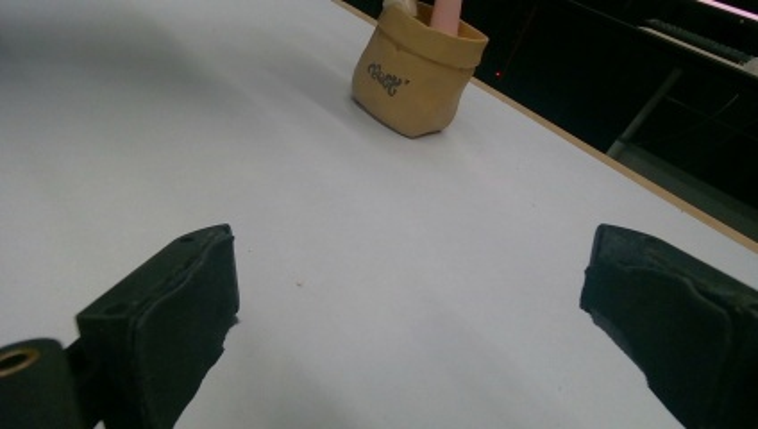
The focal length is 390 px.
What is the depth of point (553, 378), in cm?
16.1
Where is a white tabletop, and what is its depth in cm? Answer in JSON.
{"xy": [177, 134], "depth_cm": 21.1}
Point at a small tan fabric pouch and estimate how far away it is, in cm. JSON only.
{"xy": [417, 79], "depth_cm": 26.5}
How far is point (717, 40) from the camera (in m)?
1.192
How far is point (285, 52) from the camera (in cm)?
35.0
